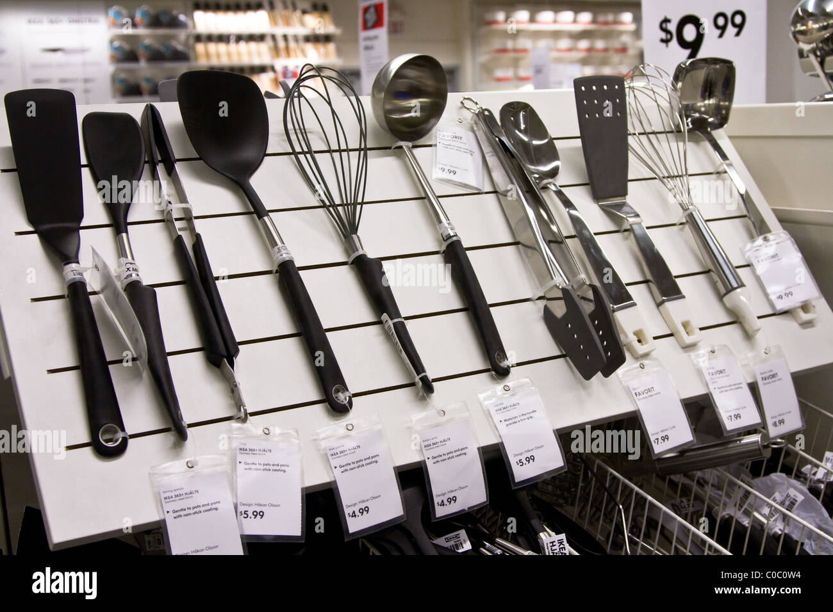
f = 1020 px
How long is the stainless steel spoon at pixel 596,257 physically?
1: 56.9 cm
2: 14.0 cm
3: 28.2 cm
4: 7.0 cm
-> 3
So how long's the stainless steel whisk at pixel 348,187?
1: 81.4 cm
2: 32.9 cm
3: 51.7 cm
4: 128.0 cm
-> 2
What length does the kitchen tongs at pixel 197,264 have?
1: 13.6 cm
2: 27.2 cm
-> 2
